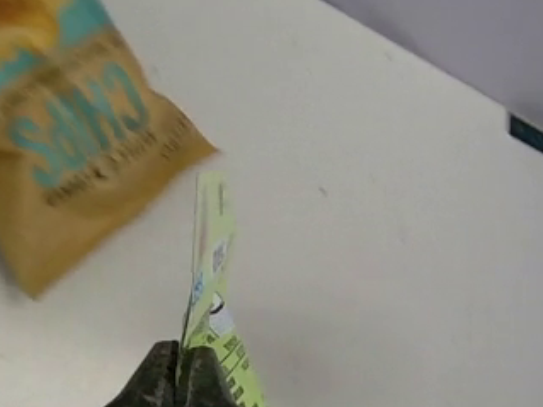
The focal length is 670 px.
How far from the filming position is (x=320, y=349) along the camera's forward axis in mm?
644

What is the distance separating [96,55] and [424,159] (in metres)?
0.43

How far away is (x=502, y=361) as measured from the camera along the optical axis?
78.2 cm

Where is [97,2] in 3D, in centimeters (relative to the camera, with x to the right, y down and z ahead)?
(-13.4, -15.3, 52.2)

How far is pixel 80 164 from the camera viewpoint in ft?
1.65

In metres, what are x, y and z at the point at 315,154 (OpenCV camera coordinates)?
(0.044, -0.049, 0.708)

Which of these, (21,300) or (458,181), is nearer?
(21,300)

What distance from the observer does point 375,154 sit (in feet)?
2.48

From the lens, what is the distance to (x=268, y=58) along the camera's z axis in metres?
0.71

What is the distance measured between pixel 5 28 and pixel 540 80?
647 millimetres

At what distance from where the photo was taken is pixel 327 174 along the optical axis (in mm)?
710

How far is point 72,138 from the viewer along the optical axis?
0.50 m

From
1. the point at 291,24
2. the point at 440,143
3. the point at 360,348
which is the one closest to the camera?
the point at 360,348

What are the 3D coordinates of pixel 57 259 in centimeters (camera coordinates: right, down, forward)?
(-16.3, 4.2, 49.5)

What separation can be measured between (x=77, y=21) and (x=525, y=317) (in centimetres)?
61.7

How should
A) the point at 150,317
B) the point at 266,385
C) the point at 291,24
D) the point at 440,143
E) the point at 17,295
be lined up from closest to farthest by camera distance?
the point at 17,295
the point at 150,317
the point at 266,385
the point at 291,24
the point at 440,143

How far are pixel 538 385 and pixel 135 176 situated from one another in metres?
0.56

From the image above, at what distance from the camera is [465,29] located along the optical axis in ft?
2.62

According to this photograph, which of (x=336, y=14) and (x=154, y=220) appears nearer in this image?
(x=154, y=220)

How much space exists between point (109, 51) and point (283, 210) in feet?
0.77

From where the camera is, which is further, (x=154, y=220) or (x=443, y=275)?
(x=443, y=275)

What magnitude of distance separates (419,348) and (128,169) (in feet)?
1.23

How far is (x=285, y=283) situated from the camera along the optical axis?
25.30 inches
